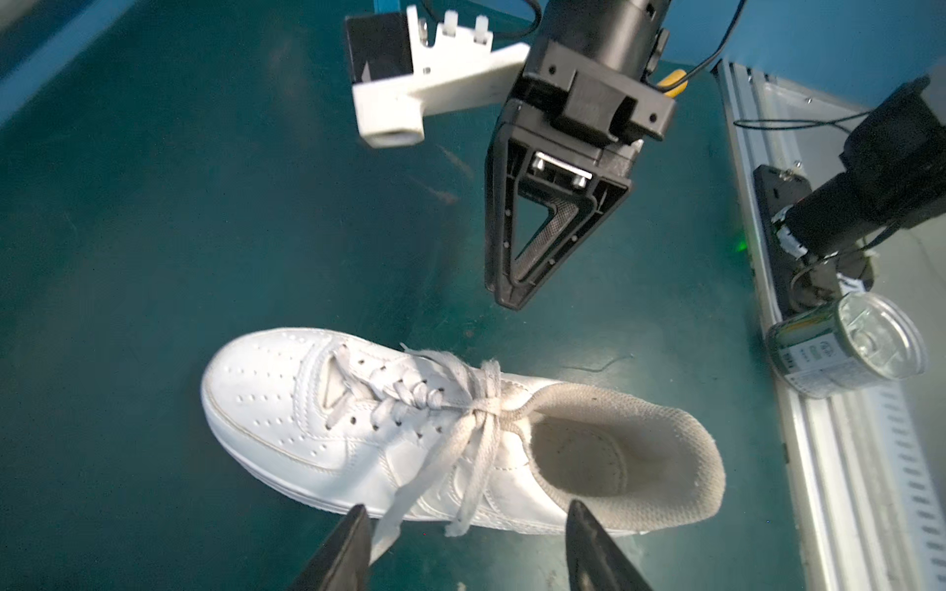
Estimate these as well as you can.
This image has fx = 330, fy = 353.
Query: Please check if the fingers are aligned to the knot at (x=484, y=406) within 10 millimeters.
Result: no
Query: Where is the tin can at (x=849, y=348) left-right relative to the gripper fingers, and how far?
Result: The horizontal offset in the image from the tool tip to the tin can at (x=849, y=348) is 311 millimeters right.
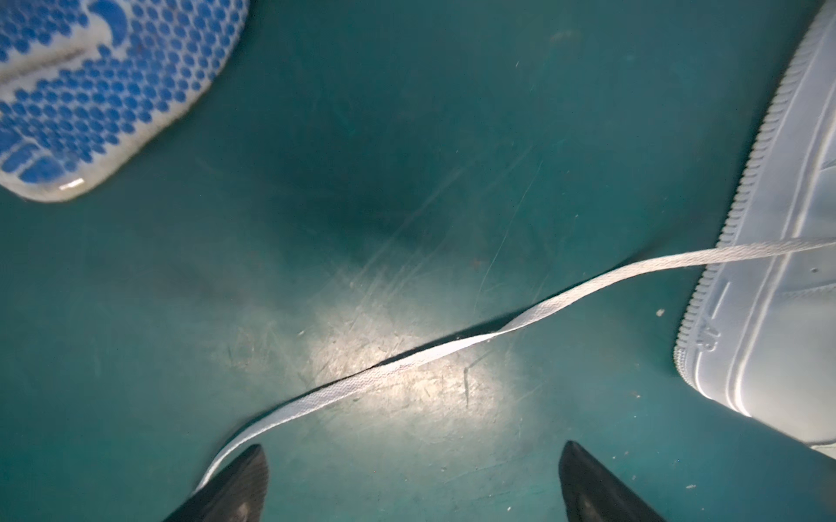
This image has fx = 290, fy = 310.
Query: Where is the blue-dotted white glove at (x=90, y=90) left-right relative to the gripper fingers, and how far?
Result: The horizontal offset in the image from the tool tip to the blue-dotted white glove at (x=90, y=90) is 111 millimeters left.
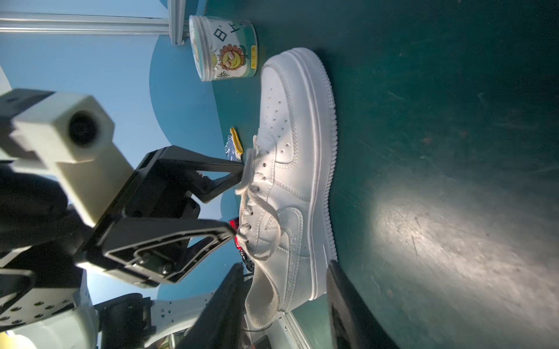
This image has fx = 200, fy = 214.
Query: Where is the shoe at (x=296, y=181) left-right relative to the gripper fingers, and how far?
Result: The horizontal offset in the image from the tool tip to the shoe at (x=296, y=181) is 16 millimeters right.
